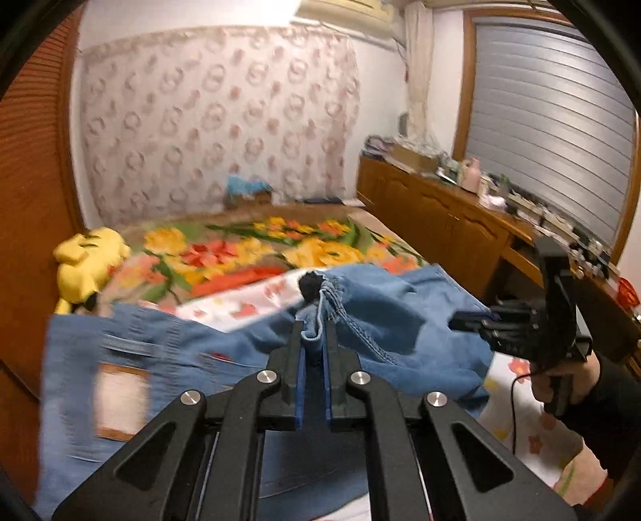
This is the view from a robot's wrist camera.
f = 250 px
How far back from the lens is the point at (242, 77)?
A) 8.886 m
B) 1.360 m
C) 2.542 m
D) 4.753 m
B
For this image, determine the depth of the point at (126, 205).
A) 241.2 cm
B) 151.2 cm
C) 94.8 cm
B
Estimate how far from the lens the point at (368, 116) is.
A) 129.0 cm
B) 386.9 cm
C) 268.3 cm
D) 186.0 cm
D
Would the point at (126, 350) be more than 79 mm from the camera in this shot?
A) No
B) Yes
B
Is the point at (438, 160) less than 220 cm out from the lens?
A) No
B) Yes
B
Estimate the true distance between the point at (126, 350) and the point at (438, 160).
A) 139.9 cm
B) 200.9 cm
B
